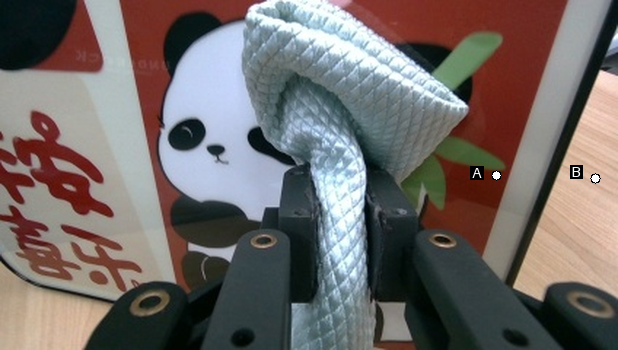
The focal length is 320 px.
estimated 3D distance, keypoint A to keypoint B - 17 centimeters
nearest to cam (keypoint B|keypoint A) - keypoint A
